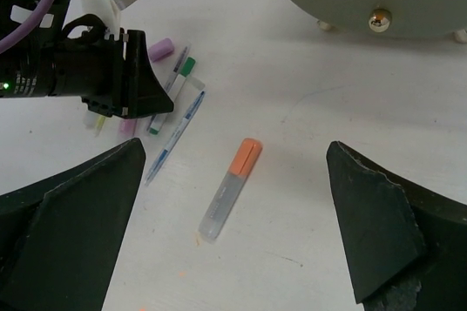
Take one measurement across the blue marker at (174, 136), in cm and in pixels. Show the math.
True size ≈ 14.3 cm
Edges: (145, 182), (204, 91)
Size in the image = √((204 - 145)² + (182 - 91)²) = 108 px
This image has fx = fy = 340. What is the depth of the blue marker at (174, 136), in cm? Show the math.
Distance from the camera = focal length × true size / size in the image = 340 × 14.3 / 108 = 45.0 cm
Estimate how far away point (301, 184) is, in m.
0.36
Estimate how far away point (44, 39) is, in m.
0.29
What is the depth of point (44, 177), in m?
0.53
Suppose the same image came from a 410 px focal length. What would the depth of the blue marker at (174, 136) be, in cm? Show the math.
Distance from the camera = focal length × true size / size in the image = 410 × 14.3 / 108 = 54.3 cm
